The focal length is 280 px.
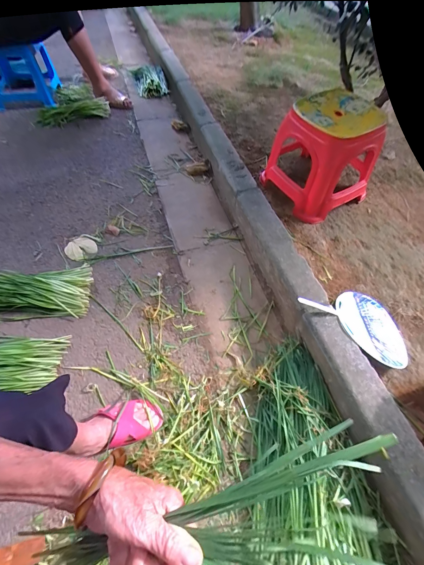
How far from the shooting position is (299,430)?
2.038 feet

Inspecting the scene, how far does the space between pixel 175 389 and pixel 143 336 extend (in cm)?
18.0

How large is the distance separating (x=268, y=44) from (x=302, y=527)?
2.541 metres

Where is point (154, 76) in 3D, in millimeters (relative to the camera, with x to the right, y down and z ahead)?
(-287, -1022, 1390)

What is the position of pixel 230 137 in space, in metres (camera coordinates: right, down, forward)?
(0.083, -0.650, 1.257)

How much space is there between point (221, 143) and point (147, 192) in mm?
355

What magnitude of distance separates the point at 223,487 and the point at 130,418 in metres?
0.251

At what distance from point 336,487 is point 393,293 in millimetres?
560

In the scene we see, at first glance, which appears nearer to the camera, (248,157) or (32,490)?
(32,490)

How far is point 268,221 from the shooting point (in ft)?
2.953

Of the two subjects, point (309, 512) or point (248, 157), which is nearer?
point (309, 512)

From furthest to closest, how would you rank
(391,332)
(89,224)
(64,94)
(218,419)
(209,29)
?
(209,29)
(64,94)
(89,224)
(391,332)
(218,419)

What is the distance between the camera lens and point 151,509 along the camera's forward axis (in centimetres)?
22.5

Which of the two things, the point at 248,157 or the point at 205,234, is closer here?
the point at 205,234

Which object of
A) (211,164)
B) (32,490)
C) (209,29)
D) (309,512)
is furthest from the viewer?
(209,29)

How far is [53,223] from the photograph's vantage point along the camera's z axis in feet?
3.535

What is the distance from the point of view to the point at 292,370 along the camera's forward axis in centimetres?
71.7

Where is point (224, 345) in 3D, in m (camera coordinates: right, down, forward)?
(0.035, 0.181, 0.804)

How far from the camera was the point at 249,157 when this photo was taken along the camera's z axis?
1228mm

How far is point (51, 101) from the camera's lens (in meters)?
1.518

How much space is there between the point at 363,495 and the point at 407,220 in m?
0.927

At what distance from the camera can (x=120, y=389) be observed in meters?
0.717

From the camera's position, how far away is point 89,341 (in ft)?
2.602
